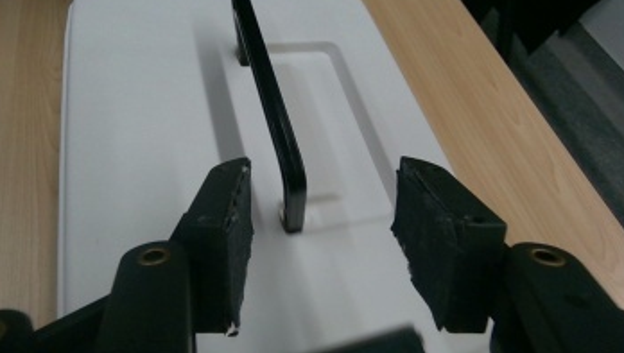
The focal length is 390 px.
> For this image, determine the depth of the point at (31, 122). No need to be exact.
It's about 31cm away.
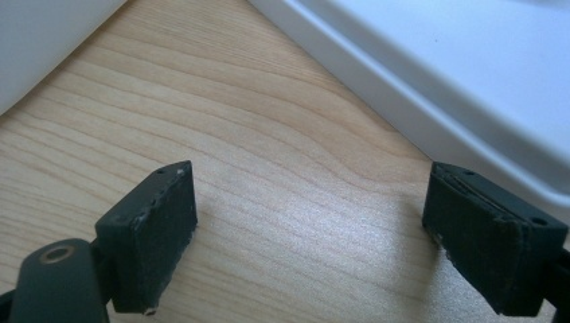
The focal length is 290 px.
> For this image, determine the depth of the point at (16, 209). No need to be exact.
It's about 11cm away.
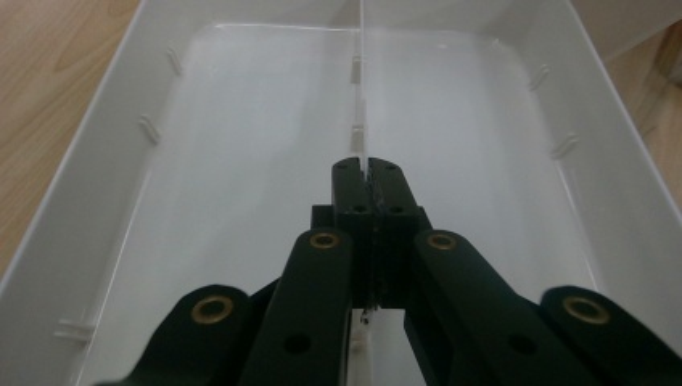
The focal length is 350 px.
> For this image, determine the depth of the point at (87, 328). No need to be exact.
It's about 13cm away.
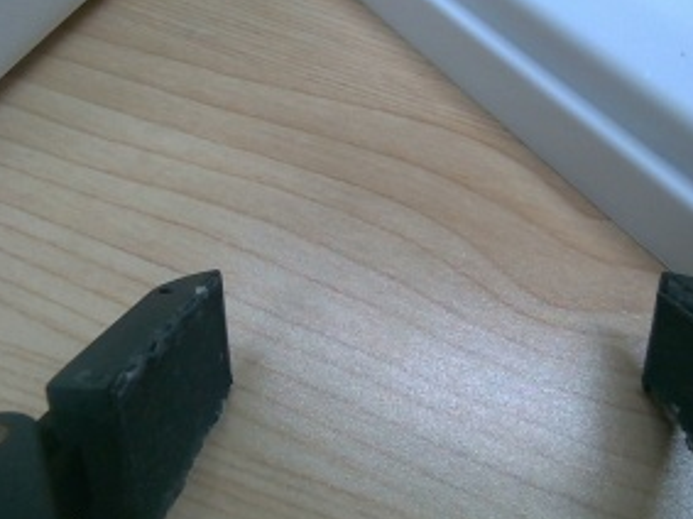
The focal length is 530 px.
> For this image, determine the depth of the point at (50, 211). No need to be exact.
It's about 13cm away.
